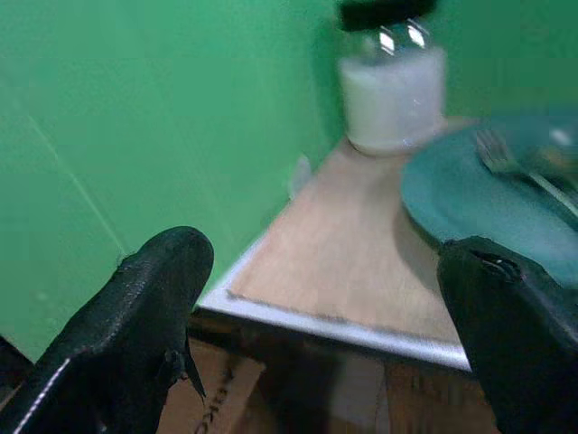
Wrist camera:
Give me the range from the camera to the spot at pixel (x=424, y=118). Tell me briefly.

Somewhere near 394mm.

I want to know how far the spot at pixel (x=297, y=177) is from the spot at pixel (x=174, y=316). Tell me briefly.

About 316mm apart.

The spot at pixel (x=145, y=354) is less than 100mm from camera, true? Answer yes or no.

Yes.

Would you say the spot at pixel (x=412, y=311) or the spot at pixel (x=297, y=177) is farther from the camera? Tell me briefly.

It would be the spot at pixel (x=297, y=177).

